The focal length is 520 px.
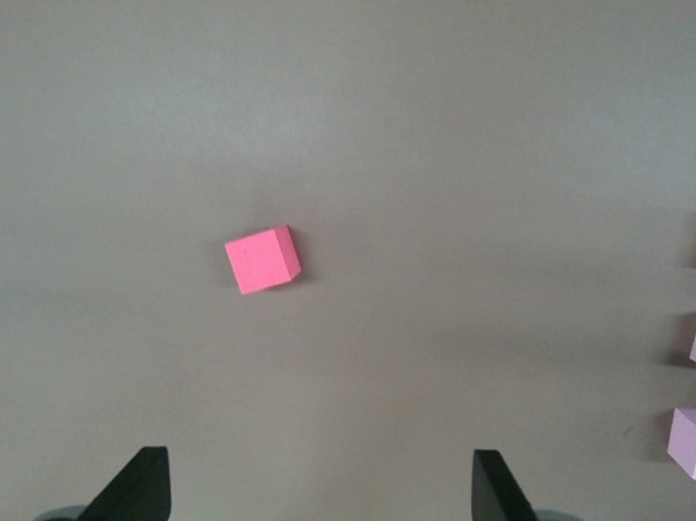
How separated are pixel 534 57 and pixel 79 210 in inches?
22.49

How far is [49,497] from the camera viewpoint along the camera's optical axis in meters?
0.726

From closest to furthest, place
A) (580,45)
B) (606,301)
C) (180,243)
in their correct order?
(580,45) < (606,301) < (180,243)

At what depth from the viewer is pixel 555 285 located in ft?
1.987

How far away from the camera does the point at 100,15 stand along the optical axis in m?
0.613

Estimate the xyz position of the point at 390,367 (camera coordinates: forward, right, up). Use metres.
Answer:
(0.643, 0.054, -0.135)

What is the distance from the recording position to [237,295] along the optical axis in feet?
2.128

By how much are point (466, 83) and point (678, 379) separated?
0.435 m

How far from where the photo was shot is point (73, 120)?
0.635 metres

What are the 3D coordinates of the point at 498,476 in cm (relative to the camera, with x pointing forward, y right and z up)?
(12.9, 3.9, -5.5)

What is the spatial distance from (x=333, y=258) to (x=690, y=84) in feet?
1.431

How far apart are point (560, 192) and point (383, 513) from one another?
47.1 centimetres

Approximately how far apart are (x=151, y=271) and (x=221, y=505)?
0.337m

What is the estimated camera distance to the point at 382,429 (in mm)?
657

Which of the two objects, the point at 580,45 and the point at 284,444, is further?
the point at 284,444

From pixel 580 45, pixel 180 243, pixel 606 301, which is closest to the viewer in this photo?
pixel 580 45

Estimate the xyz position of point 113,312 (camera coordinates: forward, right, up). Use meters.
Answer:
(0.670, -0.305, -0.069)

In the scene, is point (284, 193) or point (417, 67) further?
point (284, 193)

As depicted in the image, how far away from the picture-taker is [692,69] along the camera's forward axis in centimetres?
55.6

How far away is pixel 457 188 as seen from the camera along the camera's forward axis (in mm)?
600

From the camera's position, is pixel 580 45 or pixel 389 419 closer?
pixel 580 45

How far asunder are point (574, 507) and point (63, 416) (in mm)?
697

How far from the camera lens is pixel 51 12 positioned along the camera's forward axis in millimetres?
619
